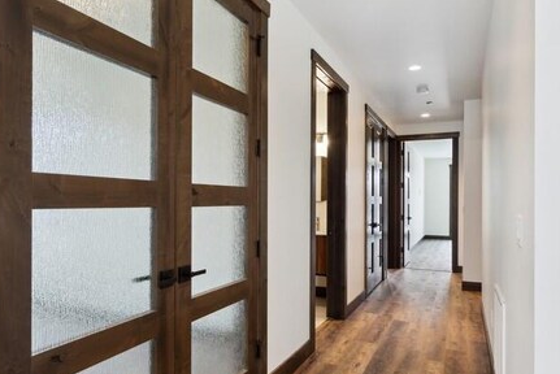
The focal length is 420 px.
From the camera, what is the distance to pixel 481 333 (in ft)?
12.6

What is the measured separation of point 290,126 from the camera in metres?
2.94

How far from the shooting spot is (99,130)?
58.9 inches

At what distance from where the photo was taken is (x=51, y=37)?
4.35ft

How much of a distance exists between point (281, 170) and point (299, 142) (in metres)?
0.38

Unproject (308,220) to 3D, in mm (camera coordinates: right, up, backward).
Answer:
(220, -258, -3269)

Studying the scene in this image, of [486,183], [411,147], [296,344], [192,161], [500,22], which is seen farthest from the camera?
[411,147]

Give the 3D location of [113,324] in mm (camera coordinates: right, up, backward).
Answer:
(-606, -500, -1534)

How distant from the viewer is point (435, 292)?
5473mm

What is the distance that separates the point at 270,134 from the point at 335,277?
2071mm

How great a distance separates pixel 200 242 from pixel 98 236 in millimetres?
615

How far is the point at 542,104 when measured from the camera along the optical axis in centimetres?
138

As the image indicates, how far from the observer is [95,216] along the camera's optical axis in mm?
1474

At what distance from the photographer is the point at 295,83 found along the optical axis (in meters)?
3.04

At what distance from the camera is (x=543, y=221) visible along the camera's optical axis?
53.8 inches

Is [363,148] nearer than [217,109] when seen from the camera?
No

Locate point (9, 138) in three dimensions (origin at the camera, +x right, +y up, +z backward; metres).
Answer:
(-0.74, 0.13, -1.17)

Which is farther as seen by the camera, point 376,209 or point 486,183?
point 376,209

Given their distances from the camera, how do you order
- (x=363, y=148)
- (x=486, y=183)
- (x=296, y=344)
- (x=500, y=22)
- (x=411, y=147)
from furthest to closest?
(x=411, y=147)
(x=363, y=148)
(x=486, y=183)
(x=296, y=344)
(x=500, y=22)

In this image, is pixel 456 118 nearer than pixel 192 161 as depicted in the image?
No

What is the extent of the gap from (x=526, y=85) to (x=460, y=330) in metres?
2.98

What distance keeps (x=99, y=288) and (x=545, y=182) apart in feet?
5.07

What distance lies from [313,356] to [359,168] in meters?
2.29
